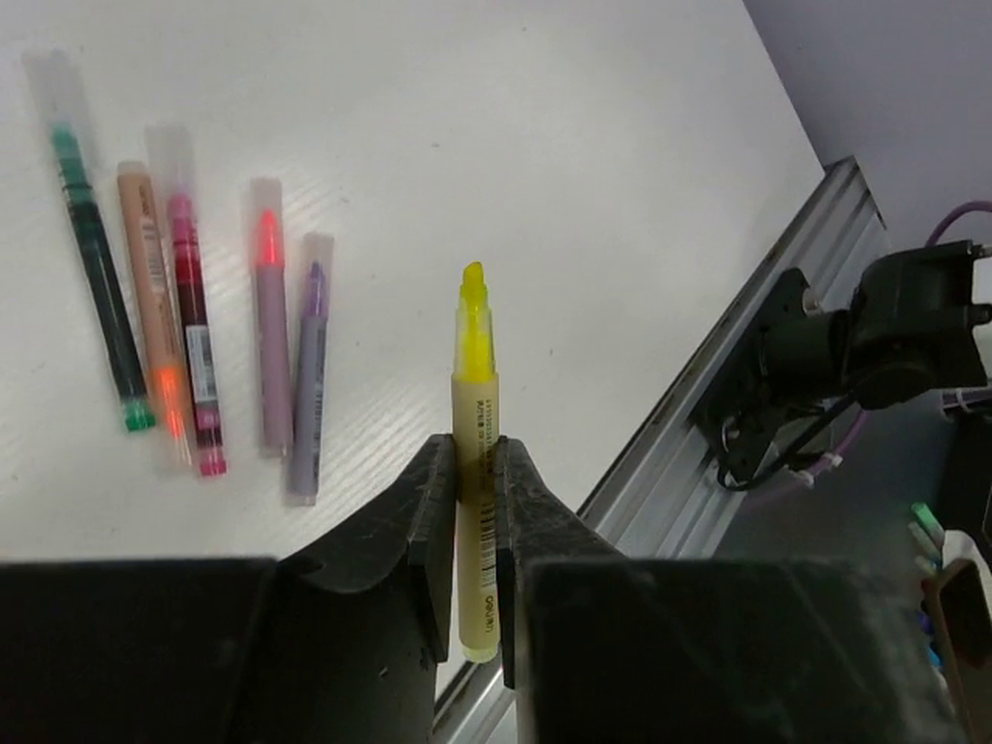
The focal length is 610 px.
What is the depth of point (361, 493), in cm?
27.2
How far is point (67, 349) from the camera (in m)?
0.215
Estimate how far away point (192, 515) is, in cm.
23.2
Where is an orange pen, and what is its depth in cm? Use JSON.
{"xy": [163, 352], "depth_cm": 22.6}
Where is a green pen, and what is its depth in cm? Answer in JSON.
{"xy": [53, 81], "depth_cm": 22.4}
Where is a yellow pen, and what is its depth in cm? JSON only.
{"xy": [473, 380], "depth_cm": 13.1}
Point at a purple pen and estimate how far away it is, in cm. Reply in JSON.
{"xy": [304, 464], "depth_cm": 25.5}
